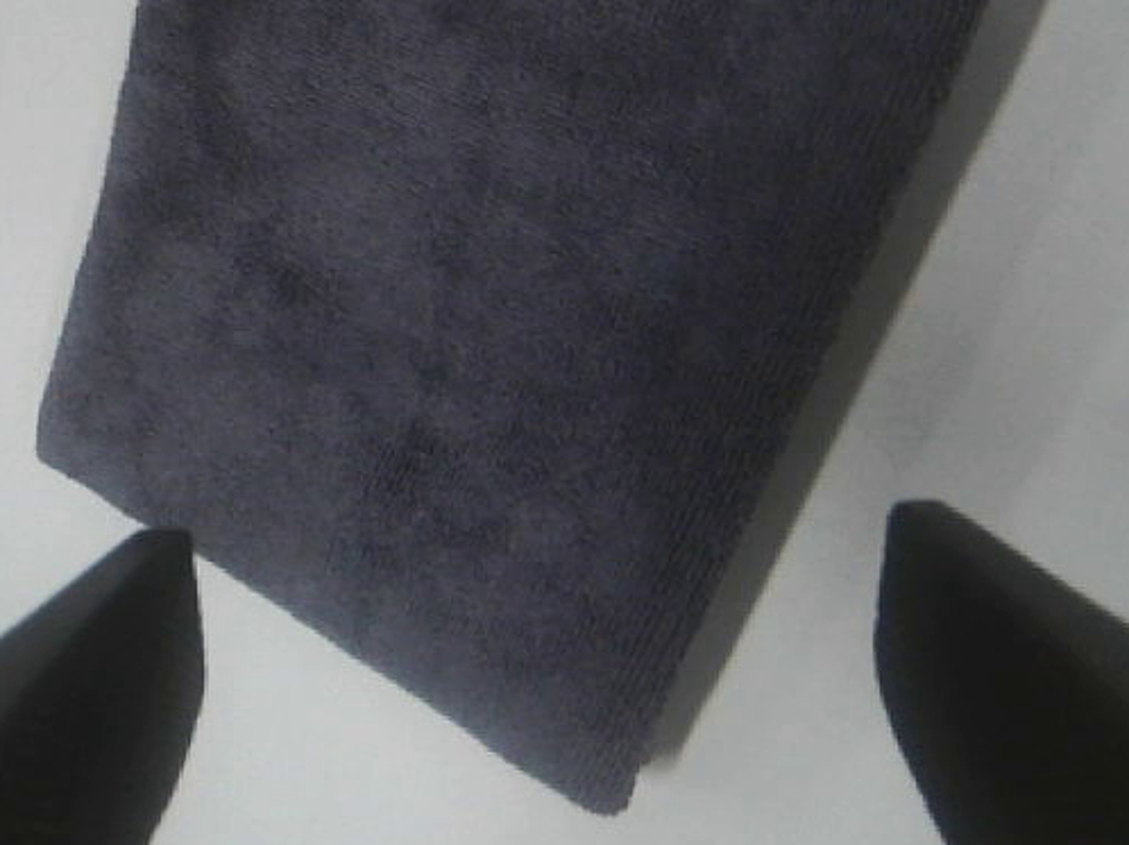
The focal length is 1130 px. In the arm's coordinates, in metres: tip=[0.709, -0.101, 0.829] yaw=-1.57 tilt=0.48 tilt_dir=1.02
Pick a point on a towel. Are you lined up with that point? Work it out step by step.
Towel: pixel (504, 277)
Going straight down, the gripper lands at: (678, 459)
Offset right in the image ≈ -0.032 m
Offset up in the image ≈ 0.028 m
Image right, in the arm's axes = (cos(yaw), sin(yaw)) = (cos(-1.57), sin(-1.57)) = (0.001, -1.000)
Image up, in the arm's axes = (-sin(yaw), cos(yaw)) = (1.000, 0.001)
Move = offset right × image right + offset up × image up = -0.032 × (0.001, -1.000) + 0.028 × (1.000, 0.001) = (0.028, 0.032) m
Target = tip + move = (0.709, -0.101) + (0.028, 0.032) = (0.737, -0.069) m
Length of the move = √(0.028² + 0.032²) = 0.043 m
Lined up (within 0.02 m)? 0.043 ≥ 0.02, so no
